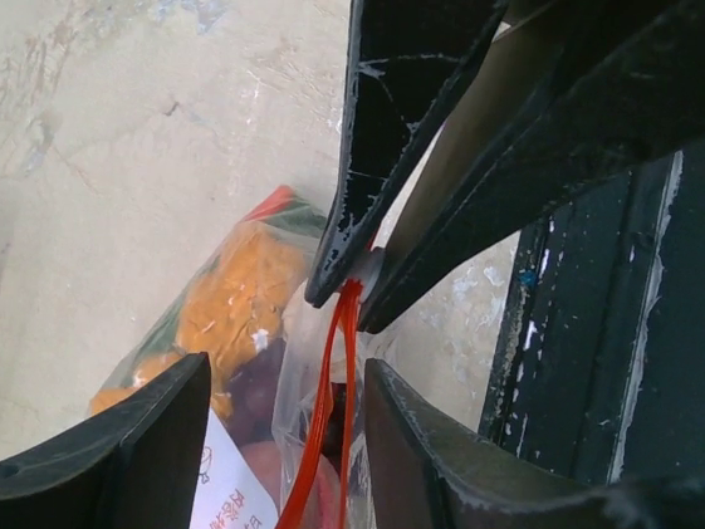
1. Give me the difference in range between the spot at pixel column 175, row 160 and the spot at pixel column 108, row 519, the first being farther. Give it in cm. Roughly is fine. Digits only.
31
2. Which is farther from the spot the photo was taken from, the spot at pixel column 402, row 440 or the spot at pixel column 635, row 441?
spot at pixel column 635, row 441
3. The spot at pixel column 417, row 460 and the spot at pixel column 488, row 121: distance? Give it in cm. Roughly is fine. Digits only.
6
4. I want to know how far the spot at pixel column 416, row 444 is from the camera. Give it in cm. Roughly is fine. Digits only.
9
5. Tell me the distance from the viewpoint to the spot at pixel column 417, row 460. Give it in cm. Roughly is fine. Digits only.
8
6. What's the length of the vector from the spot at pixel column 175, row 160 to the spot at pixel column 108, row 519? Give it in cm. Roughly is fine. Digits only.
34
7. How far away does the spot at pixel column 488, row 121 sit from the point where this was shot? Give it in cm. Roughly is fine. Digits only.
10
